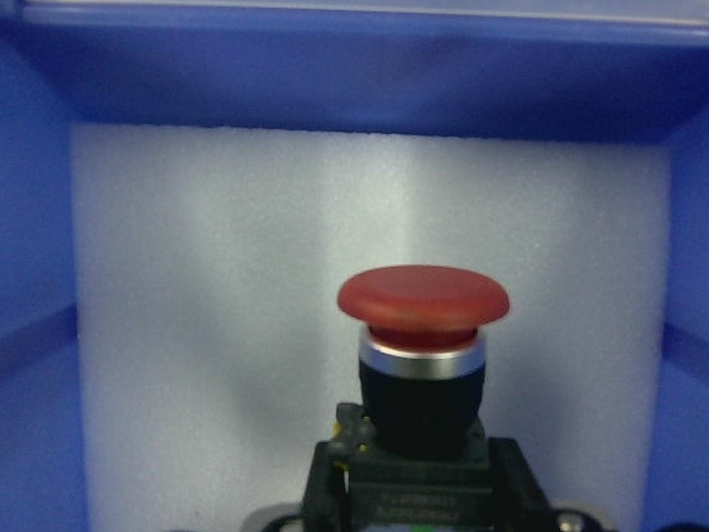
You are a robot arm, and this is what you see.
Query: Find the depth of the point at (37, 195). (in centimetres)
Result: 15.3 centimetres
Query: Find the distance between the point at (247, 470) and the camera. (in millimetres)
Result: 186 millimetres
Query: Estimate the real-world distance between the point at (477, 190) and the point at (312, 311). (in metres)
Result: 0.061 metres
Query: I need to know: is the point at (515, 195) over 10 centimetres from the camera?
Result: yes
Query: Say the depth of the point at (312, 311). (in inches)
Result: 7.0 inches
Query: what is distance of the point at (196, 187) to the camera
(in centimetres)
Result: 17.4 centimetres
